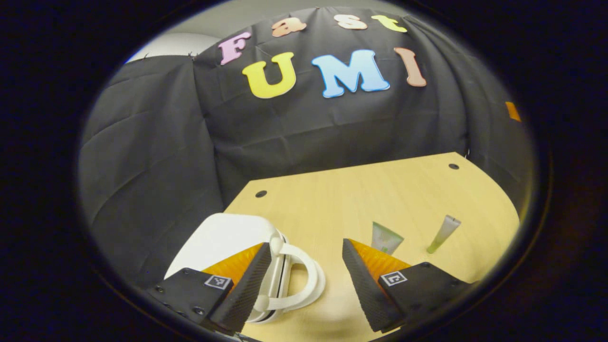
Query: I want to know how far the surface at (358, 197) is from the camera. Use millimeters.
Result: The depth is 476 millimeters.
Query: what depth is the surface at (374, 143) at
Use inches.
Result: 34.4 inches.
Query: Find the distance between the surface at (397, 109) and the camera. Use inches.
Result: 29.6 inches from the camera.
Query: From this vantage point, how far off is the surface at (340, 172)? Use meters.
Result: The camera is 0.656 meters from the surface at (340, 172).
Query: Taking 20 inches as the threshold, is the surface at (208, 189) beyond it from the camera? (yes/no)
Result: yes
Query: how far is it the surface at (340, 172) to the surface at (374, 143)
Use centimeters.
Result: Somewhere around 41.8 centimeters.
